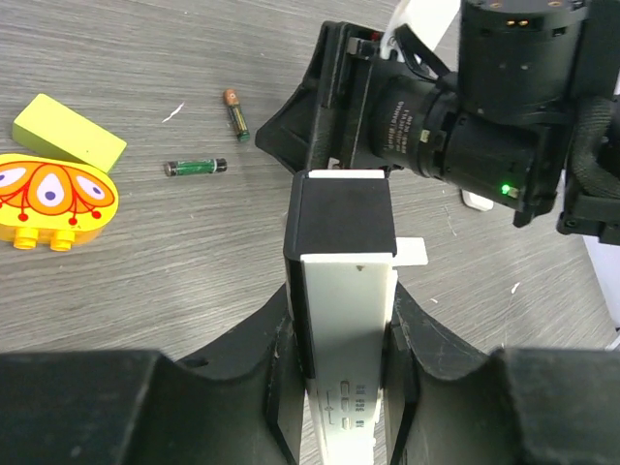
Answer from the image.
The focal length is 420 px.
Prompt: For this image, determine the depth of pixel 103,172.
1: 35.9 in
2: 19.0 in
3: 5.3 in
4: 10.1 in
Response: 4

Prompt: Is the gap between the camera and pixel 419,218 smaller than 8 in?
1: No
2: Yes
Response: 1

Prompt: Tell me the distance from the viewpoint to pixel 292,67.
1: 15.8 in
2: 3.9 in
3: 7.9 in
Response: 1

Prompt: Relative to the camera, is pixel 301,347 nearer than pixel 219,244?
1: No
2: Yes
Response: 2

Prompt: How far into the scene is pixel 612,190, counting from the camera?
1: 7.2 in
2: 3.5 in
Response: 1

Prompt: Tell me the distance from the viewpoint to pixel 539,140.
1: 7.8 in
2: 17.2 in
3: 37.9 in
Response: 1

